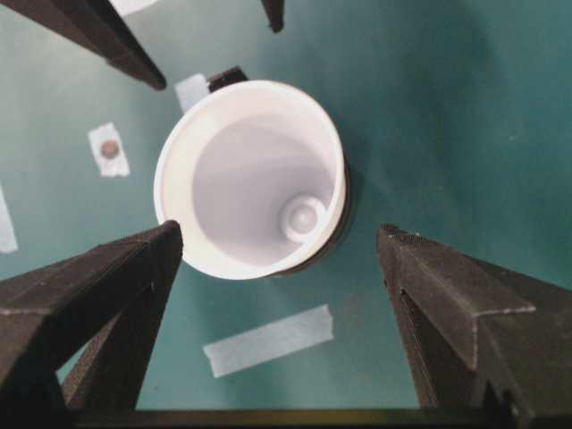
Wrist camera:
Q1. What's the camera depth reading for pixel (466, 320)? Use centimeters. Leave out the unit.
A1. 9.3

Q2. what's the gap in depth from pixel (480, 341) to pixel (434, 323)
Use centimeters. Leave out the unit.
A2. 2.1

Q3. Of pixel (422, 274) and pixel (221, 404), which sits deeper in the scene?
A3. pixel (221, 404)

Q4. Can you tell how far pixel (354, 300) is from the camera? Use centimeters. Leave out the unit.
A4. 30.1

